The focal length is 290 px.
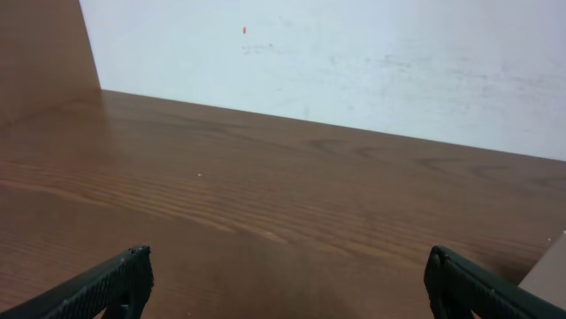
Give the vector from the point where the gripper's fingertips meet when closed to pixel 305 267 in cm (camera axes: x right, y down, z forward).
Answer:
(2.2, 7.7, 20.3)

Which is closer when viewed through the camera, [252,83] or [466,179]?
[466,179]

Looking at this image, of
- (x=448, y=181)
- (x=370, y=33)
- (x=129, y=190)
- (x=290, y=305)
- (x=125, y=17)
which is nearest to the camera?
(x=290, y=305)

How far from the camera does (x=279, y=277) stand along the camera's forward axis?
28.5 cm

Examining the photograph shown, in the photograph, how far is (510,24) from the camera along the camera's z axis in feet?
1.516

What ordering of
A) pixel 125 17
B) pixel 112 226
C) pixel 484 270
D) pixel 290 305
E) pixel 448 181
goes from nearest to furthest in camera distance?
pixel 484 270 → pixel 290 305 → pixel 112 226 → pixel 448 181 → pixel 125 17

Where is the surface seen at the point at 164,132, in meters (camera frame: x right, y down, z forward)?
(-0.219, -0.051, 0.521)

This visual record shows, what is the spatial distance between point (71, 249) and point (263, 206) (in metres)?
0.209

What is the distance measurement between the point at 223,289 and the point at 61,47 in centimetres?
60.2

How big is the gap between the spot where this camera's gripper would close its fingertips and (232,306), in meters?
0.193

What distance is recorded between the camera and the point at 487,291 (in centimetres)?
6.7

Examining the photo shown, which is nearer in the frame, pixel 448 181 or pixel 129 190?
pixel 129 190

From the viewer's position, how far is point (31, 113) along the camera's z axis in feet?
1.765

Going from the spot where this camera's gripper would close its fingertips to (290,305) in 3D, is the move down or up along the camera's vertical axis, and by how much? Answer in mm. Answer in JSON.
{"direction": "down", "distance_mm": 99}

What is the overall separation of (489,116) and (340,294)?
47.9 cm

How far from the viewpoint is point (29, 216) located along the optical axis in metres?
0.320

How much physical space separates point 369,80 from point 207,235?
41.1 centimetres

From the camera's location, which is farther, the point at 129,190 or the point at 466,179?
the point at 466,179

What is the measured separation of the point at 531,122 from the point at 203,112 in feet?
2.107

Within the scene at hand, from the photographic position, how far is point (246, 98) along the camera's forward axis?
24.32 inches

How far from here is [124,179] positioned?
15.51 inches

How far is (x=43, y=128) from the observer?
49.6 centimetres

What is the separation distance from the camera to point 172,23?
0.565 m

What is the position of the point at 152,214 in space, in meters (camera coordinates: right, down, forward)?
(-0.159, 0.065, 0.341)

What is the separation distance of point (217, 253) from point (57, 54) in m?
0.555

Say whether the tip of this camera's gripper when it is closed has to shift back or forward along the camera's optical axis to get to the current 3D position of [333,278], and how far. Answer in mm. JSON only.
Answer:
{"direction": "forward", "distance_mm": 195}

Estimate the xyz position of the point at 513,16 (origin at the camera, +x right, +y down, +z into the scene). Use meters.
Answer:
(0.366, -0.231, 0.456)
